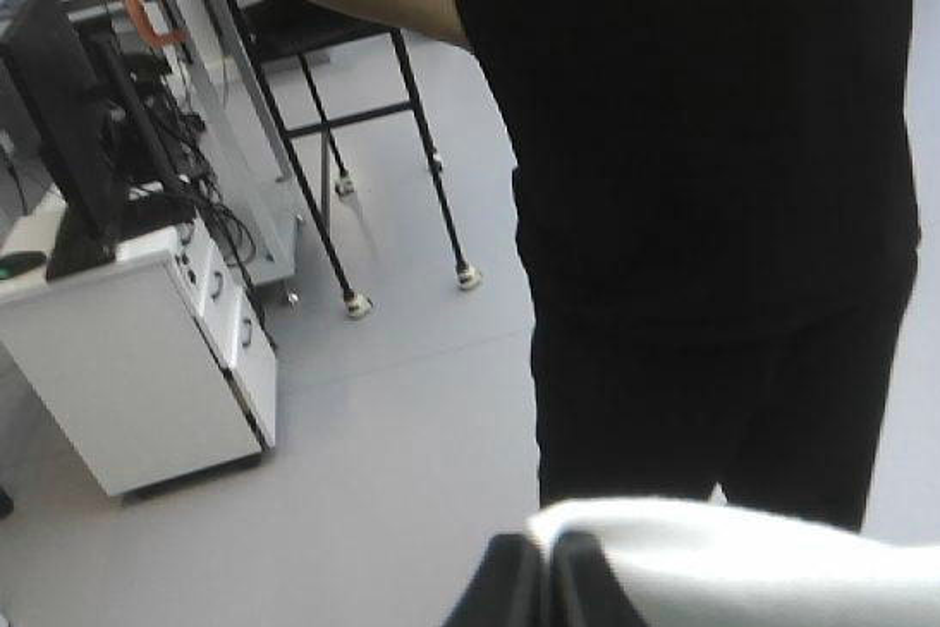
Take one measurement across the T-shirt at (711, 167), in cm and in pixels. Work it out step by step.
Actual span ≈ 29.1 cm
Endpoints: (518, 167), (911, 167)
Apparent span = 911 − 518 = 393 px
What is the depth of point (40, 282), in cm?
167.9
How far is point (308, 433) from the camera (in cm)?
203.6
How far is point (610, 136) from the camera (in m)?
0.548
